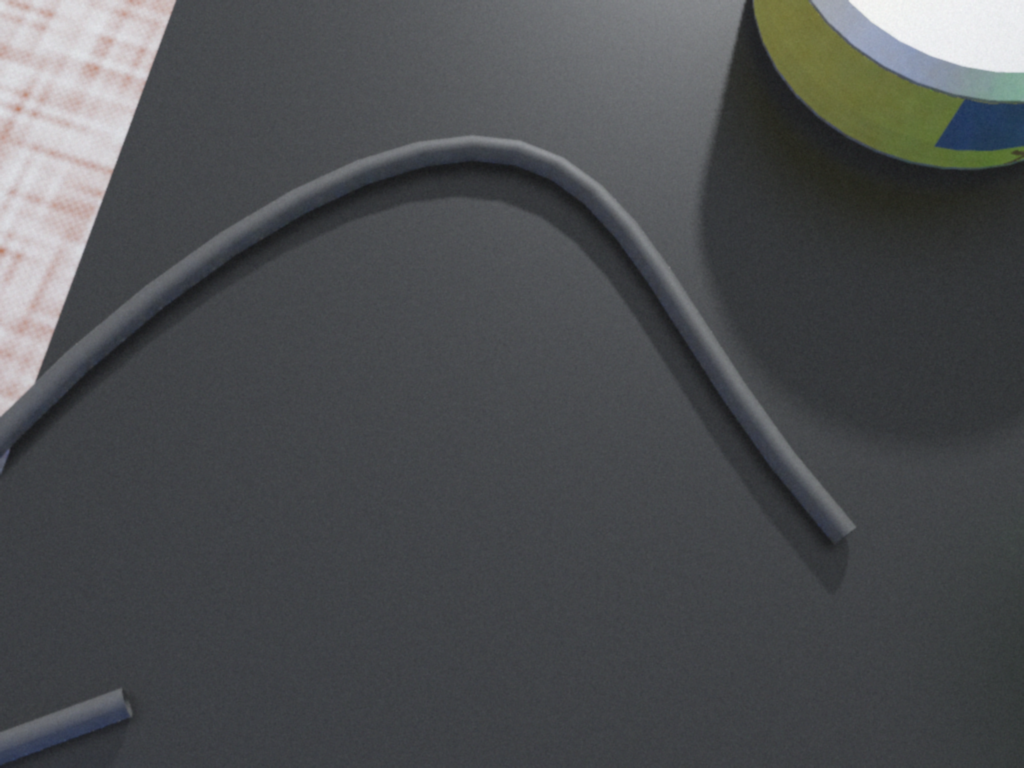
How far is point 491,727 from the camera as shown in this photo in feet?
0.836

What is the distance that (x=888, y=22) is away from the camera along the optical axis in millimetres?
275

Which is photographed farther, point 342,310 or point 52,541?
point 342,310

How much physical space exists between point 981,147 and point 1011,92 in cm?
1.9

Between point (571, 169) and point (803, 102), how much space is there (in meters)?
0.055

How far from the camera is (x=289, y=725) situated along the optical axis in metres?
0.253

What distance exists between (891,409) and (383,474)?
10.5cm

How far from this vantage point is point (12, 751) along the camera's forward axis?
244mm

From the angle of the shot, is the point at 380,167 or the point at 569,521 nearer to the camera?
the point at 569,521

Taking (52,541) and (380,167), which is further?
(380,167)

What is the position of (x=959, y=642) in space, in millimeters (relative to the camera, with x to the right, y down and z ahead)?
(86, 50, 265)

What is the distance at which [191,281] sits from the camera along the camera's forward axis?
28.0 centimetres

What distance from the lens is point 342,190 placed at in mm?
290

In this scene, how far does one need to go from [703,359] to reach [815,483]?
0.033 m

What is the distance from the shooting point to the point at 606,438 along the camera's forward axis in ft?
0.908

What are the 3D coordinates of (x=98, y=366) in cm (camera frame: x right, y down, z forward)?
(-8.3, -0.4, 27.6)

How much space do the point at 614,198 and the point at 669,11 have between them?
0.167 ft

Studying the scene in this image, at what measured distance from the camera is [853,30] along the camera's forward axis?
0.276m

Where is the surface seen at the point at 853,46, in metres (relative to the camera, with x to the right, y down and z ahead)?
(0.069, -0.068, 0.277)

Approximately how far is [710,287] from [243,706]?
127 millimetres

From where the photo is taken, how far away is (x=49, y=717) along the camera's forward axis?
247 millimetres
